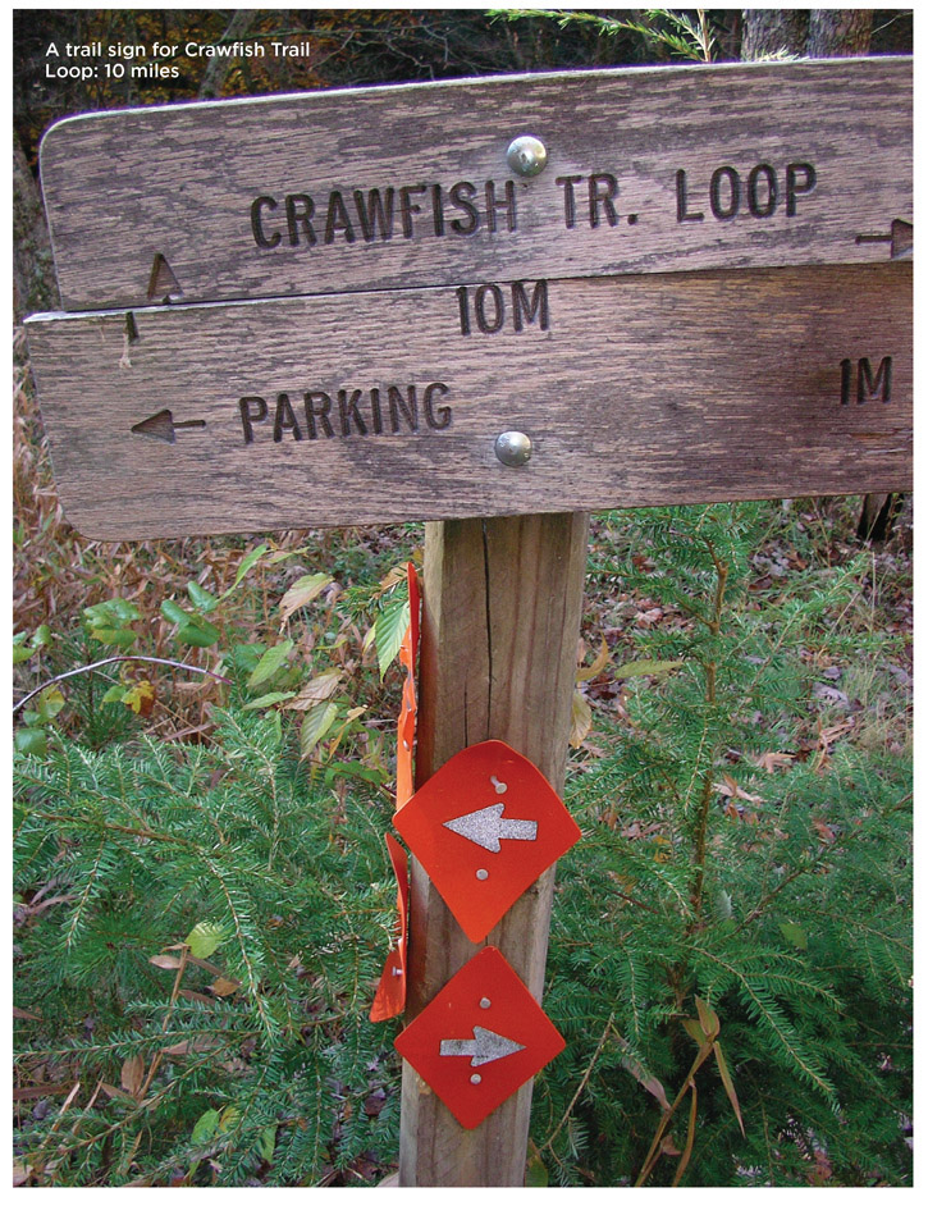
does the orange diamond trail marker at (485, 831) sit further than 210 cm away from the lens
[A] Yes [B] No
-> B
does the upper sign board at (470, 192) sit further than 130 cm away from the lens
[A] No [B] Yes
-> A
does the lower sign board at (481, 397) sit further than 40 cm away from the lens
[A] No [B] Yes
-> B
does the wooden post at (461, 707) sit further than 200 cm away from the lens
[A] No [B] Yes
-> A
does point (638, 297) sit further than 100 cm away from the lens
[A] Yes [B] No
-> B
